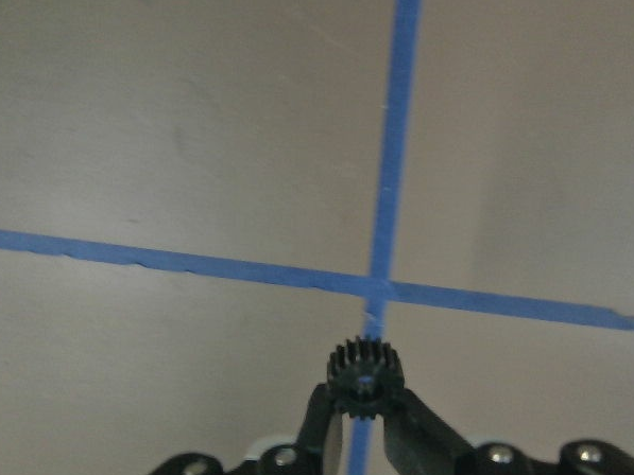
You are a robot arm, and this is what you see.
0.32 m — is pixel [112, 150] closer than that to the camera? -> Yes.
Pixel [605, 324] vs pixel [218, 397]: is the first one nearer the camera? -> Yes.
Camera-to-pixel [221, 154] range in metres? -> 0.218 m.
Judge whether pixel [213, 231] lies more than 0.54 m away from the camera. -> No.
